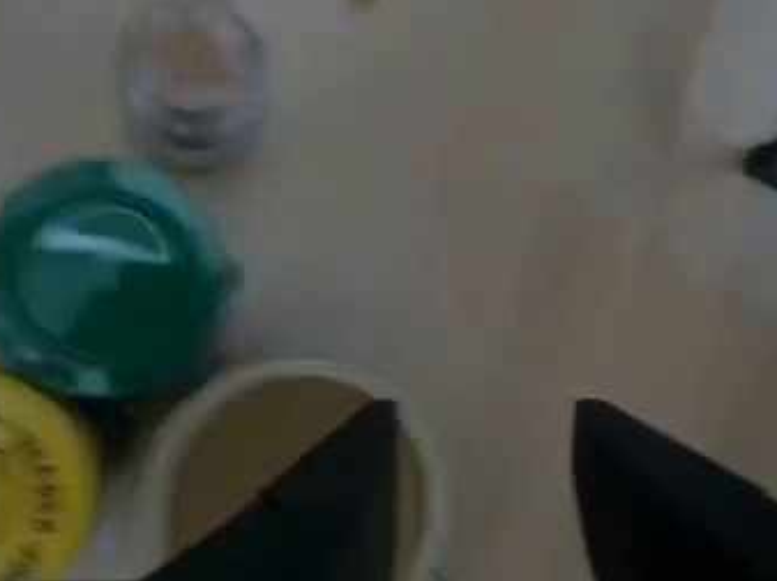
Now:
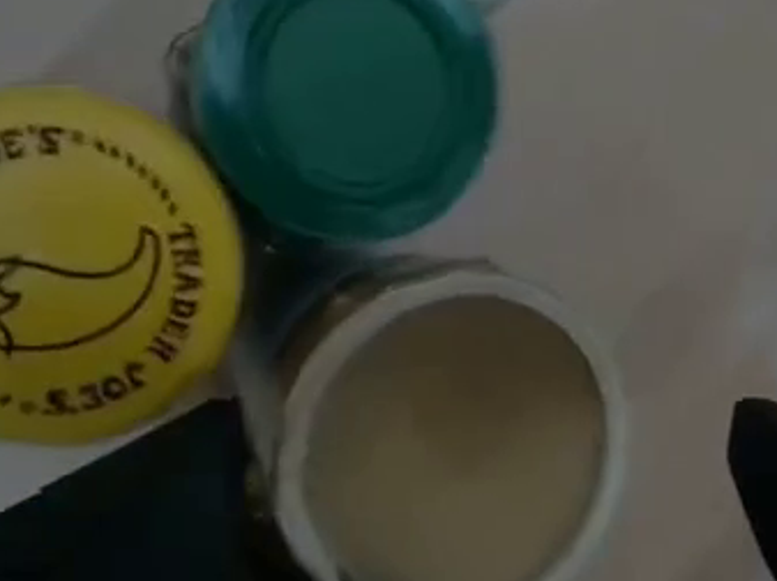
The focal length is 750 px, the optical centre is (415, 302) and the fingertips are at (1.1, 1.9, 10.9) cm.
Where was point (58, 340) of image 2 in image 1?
out of view
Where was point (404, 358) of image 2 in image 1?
[226, 452]
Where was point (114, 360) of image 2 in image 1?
[9, 549]
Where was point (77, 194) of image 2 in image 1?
out of view
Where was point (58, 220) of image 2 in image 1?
out of view
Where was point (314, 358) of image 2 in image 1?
[147, 485]
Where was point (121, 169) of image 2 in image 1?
out of view
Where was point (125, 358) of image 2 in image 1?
[17, 544]
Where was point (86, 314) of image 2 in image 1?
out of view
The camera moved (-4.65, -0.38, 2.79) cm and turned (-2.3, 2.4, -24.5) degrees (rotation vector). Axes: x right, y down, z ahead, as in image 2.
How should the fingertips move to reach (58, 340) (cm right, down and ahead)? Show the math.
Same point in image 1: out of view, so can't triangulate
Depth by eye ≈ 9.8 cm
Right of the camera = (x − centre x) × depth / focal length = (58 − 415) × 9.8 / 750 = -4.7 cm
Down from the camera = (y − centre y) × depth / focal length = (340 − 302) × 9.8 / 750 = 0.5 cm
From the fingertips = (right, down, depth) − fingertips = (-4.7, 0.5, 9.8) − (1.1, 1.9, 10.9) = (-5.8, -1.4, -1.1) cm
Would closing now pinch that exact spot? no
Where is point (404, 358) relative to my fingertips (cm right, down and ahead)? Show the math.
Same point in image 1: (226, 452)
Lens distortion: small
Corrected for the turn = (226, 452) rotated by (2.3, -2.4, 24.5) degrees = (155, 325)
Shift in x = 155 − 404 = -249 px
Pixels from centre = 155 − 415 = -260 px
Depth = (focal length × move right − pixels from centre × move ahead) / shift = (750 × (-4.65) − (-260) × 2.79) / (-249) = (-3487.5 − (-725.4)) / (-249) = -2762.1 / (-249) = 11.1 cm
Right of the camera = (x − centre x) × depth / focal length = (404 − 415) × 11.1 / 750 = -0.2 cm
Down from the camera = (y − centre y) × depth / focal length = (358 − 302) × 11.1 / 750 = 0.8 cm
From the fingertips = (right, down, depth) − fingertips = (-0.2, 0.8, 11.1) − (1.1, 1.9, 10.9) = (-1.3, -1.1, 0.2) cm
Would closing now pinch that exact spot? maybe
